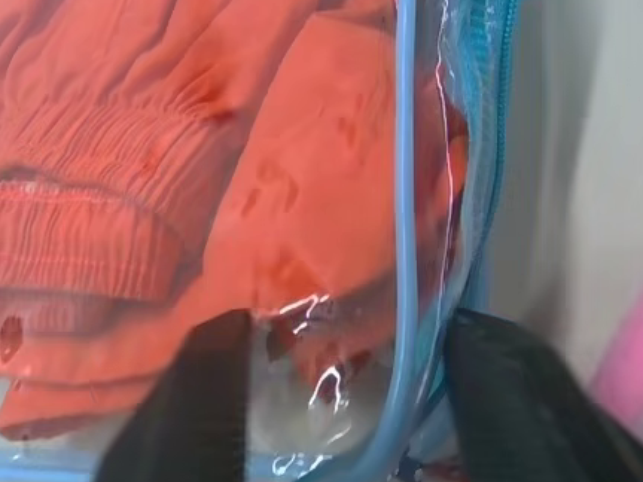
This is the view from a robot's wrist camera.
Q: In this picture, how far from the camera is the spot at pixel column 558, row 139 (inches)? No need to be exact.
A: 6 inches.
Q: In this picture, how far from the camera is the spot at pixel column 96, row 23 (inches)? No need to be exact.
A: 7 inches.
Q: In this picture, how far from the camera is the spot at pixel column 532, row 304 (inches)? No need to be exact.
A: 5 inches.
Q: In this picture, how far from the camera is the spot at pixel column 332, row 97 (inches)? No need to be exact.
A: 5 inches.
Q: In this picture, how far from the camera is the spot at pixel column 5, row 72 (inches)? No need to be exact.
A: 7 inches.
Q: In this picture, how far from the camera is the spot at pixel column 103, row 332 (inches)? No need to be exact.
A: 5 inches.
